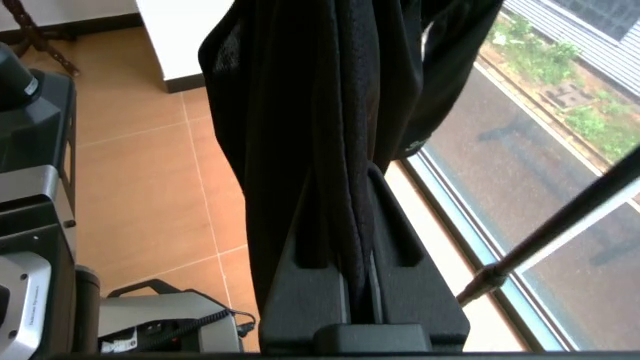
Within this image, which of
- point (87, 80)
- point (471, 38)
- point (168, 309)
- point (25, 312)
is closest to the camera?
point (25, 312)

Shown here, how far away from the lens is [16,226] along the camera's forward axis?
400mm

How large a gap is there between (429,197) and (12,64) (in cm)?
140.9

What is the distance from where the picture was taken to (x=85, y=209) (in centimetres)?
136.1

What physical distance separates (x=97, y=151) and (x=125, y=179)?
9.63 inches

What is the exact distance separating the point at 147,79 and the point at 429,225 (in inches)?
68.38

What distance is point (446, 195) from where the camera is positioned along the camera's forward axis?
1466 millimetres

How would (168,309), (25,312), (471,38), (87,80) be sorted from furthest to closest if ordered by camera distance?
1. (87,80)
2. (168,309)
3. (471,38)
4. (25,312)

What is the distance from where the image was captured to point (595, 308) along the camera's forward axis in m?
1.093

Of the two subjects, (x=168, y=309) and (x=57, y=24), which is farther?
(x=57, y=24)

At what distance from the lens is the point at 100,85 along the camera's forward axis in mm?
1816

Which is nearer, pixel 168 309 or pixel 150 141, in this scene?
pixel 168 309

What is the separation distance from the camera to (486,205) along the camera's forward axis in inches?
54.07

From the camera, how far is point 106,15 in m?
2.029

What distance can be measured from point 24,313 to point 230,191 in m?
1.124

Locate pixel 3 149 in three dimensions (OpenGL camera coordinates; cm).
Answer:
(-44.1, 4.4, -44.2)

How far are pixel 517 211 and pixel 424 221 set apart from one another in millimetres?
356

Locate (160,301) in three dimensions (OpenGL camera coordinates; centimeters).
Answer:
(-47.5, -35.9, -95.3)

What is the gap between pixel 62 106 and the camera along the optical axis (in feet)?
1.634

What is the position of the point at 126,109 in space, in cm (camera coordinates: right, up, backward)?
(-104.0, 38.5, -171.8)

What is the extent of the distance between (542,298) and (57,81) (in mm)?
1573

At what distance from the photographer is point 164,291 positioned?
1.008 m

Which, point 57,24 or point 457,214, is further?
point 57,24
